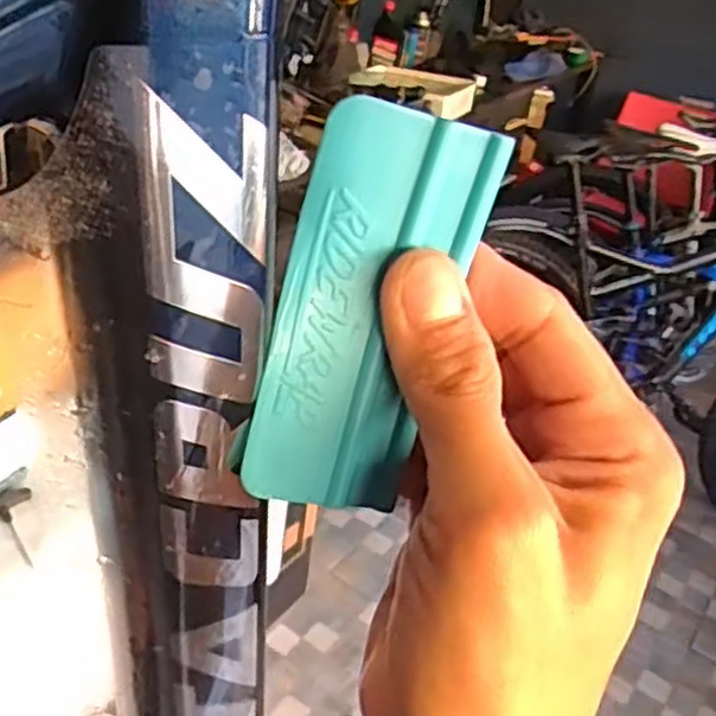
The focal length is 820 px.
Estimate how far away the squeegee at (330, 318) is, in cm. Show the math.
Opposite edges: (424, 111), (308, 505)
Physical span ≈ 9.9 cm
Span in the image = √((424 − 308)² + (505 − 111)²) = 411 px
Depth = focal length × physical span ÷ span in the image = 820 × 9.9 ÷ 411 = 19.8 cm
